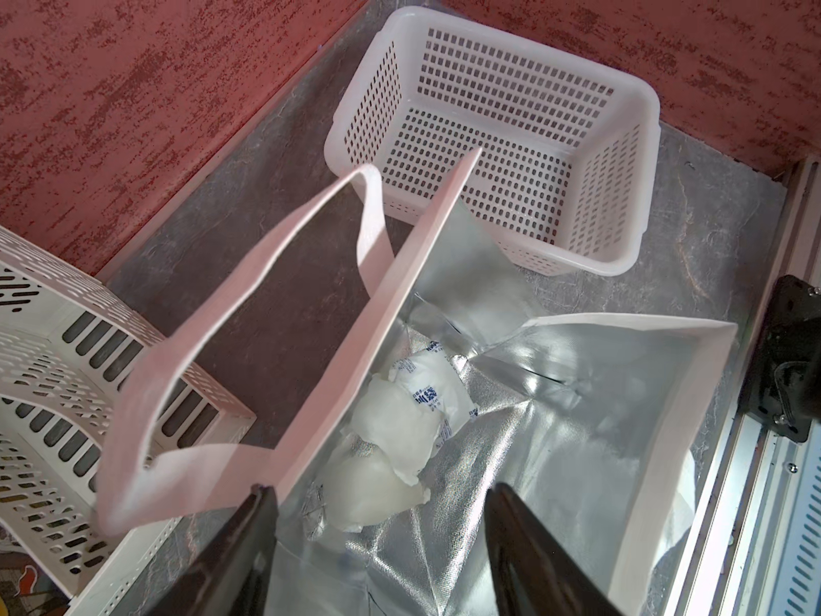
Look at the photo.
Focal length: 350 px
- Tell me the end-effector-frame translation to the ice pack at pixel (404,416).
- 2.4 cm to the right / 16.5 cm down / 20.3 cm forward
